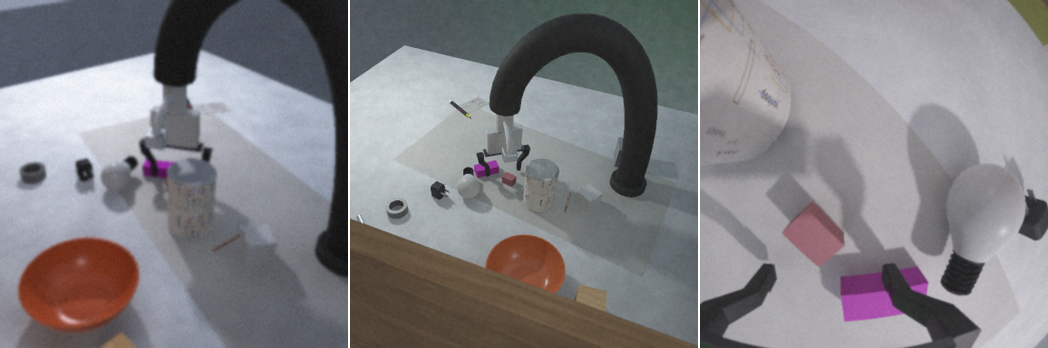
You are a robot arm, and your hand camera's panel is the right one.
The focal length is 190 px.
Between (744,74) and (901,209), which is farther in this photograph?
(901,209)

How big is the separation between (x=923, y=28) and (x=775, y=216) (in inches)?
7.00

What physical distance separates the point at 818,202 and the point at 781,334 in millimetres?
140

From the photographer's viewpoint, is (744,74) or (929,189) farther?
(929,189)

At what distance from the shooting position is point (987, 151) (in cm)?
13.7

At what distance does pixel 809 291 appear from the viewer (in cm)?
12.2

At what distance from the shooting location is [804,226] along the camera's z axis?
0.317 feet

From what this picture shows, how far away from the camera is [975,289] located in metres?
0.150

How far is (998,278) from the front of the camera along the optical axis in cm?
15.4

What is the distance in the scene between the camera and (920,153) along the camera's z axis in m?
0.126

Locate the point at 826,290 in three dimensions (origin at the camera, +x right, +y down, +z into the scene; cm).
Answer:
(-3.3, 8.7, 12.4)

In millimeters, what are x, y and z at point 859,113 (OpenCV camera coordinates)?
(-8, -38, 117)

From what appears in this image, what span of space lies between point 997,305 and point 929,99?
232mm

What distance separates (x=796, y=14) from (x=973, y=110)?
5.94 inches

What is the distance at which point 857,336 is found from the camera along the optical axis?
13.3cm

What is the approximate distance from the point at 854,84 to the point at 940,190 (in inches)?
3.56

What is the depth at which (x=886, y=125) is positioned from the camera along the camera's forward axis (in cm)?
12.1

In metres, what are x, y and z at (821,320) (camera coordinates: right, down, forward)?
(-0.040, 0.124, 0.126)

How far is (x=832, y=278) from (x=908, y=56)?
168mm

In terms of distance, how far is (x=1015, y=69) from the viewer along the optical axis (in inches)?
5.45
